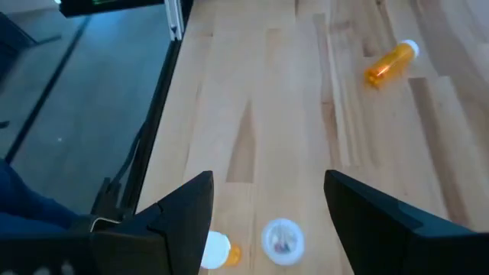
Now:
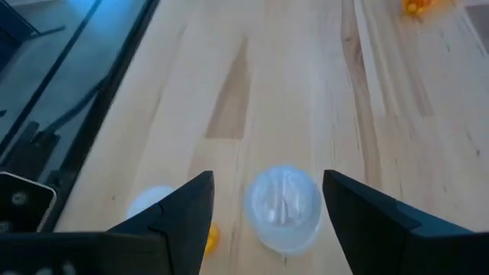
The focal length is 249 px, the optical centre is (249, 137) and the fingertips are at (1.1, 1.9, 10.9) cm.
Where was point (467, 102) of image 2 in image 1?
[403, 156]
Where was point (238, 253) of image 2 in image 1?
[254, 265]
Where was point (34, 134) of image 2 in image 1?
[107, 185]
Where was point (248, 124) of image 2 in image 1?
[256, 172]
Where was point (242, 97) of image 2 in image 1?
[250, 149]
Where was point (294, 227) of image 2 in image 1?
[291, 254]
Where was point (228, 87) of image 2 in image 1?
[239, 141]
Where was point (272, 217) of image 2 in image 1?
[278, 249]
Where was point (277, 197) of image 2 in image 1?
[281, 238]
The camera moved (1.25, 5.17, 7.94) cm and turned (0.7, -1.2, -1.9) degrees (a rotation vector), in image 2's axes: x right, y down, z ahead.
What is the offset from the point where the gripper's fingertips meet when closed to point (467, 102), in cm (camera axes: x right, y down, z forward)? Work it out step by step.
Same point in image 1: (403, 156)
Lens distortion: small
Corrected for the turn = (403, 156) rotated by (-0.7, 1.2, 1.9) degrees = (410, 165)
Parallax in y = 165 - 102 = 63 px
Pixels from centre = 165 - 137 = 28 px
Depth = (focal length * move down - pixels from centre * move ahead) / parallax = (249 * 5.17 - 28 * 7.94) / 63 = (1287.33 - 222.32) / 63 = 1065.01 / 63 = 16.9 cm
Right of the camera ≈ 15.0 cm
Down from the camera ≈ -2.4 cm
From the fingertips = (right, down, depth) - fingertips = (15.0, -2.4, 16.9) - (1.1, 1.9, 10.9) = (13.9, -4.3, 6.0) cm
Between the fingers? no
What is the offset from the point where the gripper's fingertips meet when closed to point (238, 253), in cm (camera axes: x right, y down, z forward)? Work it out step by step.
Same point in image 1: (254, 265)
Lens distortion: small
Corrected for the turn = (254, 265) rotated by (-0.7, 1.2, 1.9) degrees = (255, 269)
Parallax in x = 255 - 238 = 17 px
Pixels from centre = 255 - 249 = 6 px
Depth = (focal length * move right - pixels from centre * move ahead) / parallax = (249 * 1.25 - 6 * 7.94) / 17 = (311.25 - 47.64) / 17 = 263.61 / 17 = 15.5 cm
Right of the camera = (x - centre x) * depth / focal length = (238 - 249) * 15.5 / 249 = -0.7 cm
Down from the camera = (y - centre y) * depth / focal length = (253 - 137) * 15.5 / 249 = 7.2 cm
From the fingertips = (right, down, depth) - fingertips = (-0.7, 7.2, 15.5) - (1.1, 1.9, 10.9) = (-1.8, 5.3, 4.6) cm
Between the fingers? no
